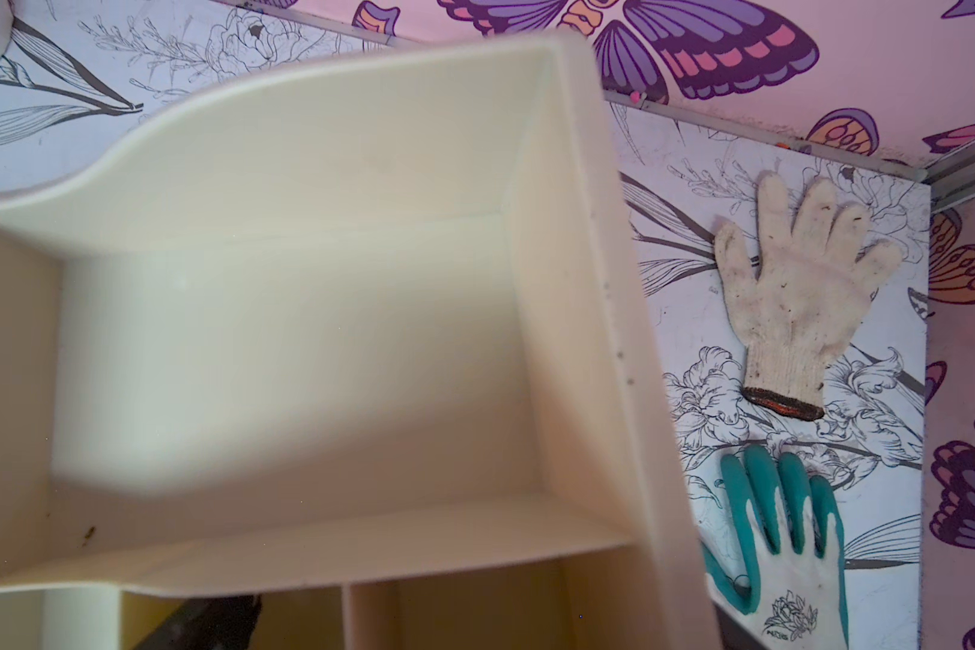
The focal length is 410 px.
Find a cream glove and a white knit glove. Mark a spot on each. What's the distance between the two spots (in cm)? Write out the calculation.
Cream glove: at (792, 604), depth ≈ 31.3 cm
White knit glove: at (796, 311), depth ≈ 36.5 cm
Difference in the image plane ≈ 22.2 cm
Depth difference = 36.5 - 31.3 = 5.2 cm
Total distance = sqrt(difference in the image plane^2 + depth difference^2) = sqrt(22.2^2 + 5.2^2) = 22.8 cm
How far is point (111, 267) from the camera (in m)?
0.13
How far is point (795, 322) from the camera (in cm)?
36.3
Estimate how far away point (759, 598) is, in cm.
31.1
